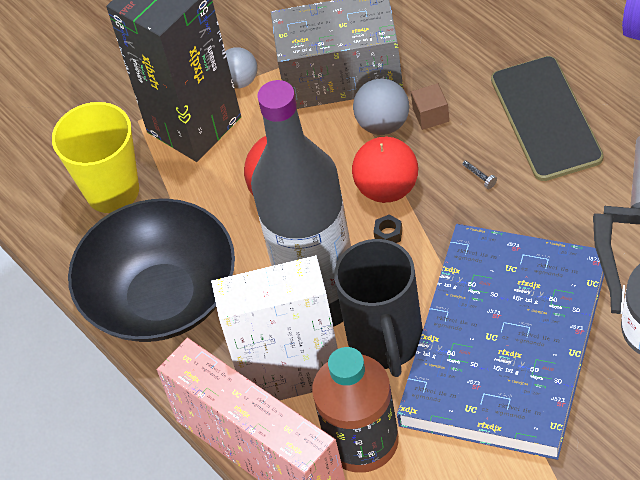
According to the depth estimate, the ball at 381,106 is 1.70 m from the camera.
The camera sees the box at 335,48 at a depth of 1.71 m.
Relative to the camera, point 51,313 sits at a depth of 2.56 m.
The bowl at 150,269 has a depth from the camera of 1.67 m.
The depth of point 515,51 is 1.78 m.
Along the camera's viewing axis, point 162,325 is 1.63 m out.
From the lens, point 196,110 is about 1.70 m away.
